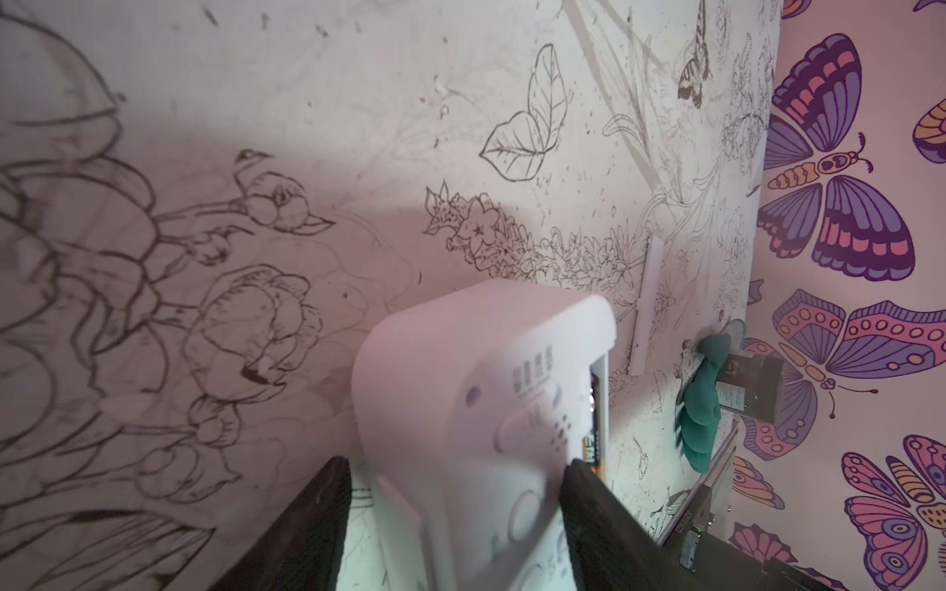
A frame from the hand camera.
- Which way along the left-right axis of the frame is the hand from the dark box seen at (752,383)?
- left
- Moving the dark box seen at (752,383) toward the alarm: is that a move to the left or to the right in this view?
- left
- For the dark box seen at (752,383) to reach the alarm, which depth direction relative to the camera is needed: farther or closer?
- closer
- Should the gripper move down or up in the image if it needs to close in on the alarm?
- up
